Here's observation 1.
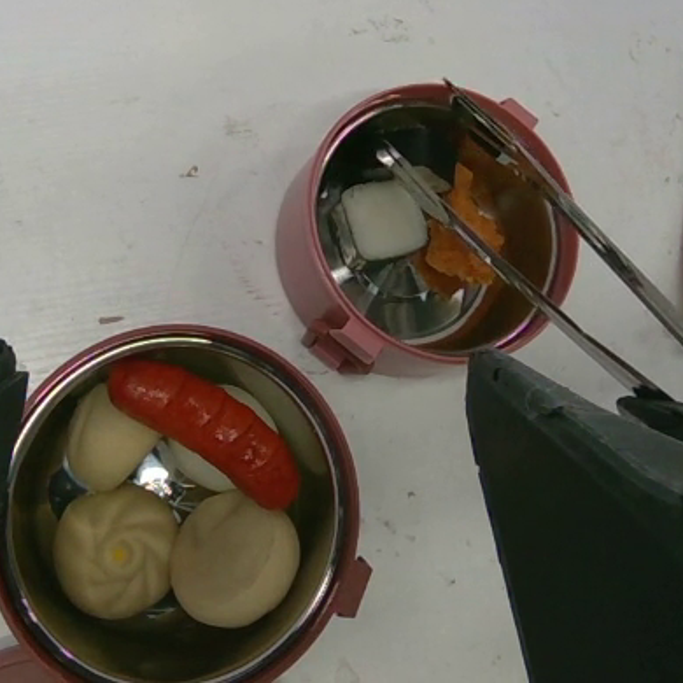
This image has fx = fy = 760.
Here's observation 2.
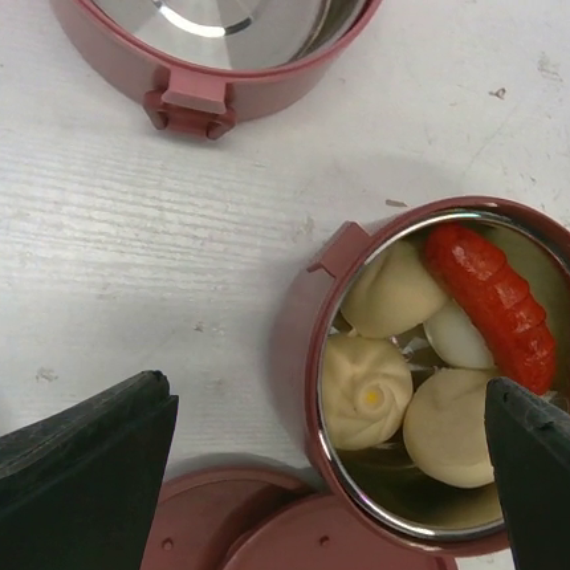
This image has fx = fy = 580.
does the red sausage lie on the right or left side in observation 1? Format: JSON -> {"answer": "left"}
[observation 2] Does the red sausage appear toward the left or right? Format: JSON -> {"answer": "right"}
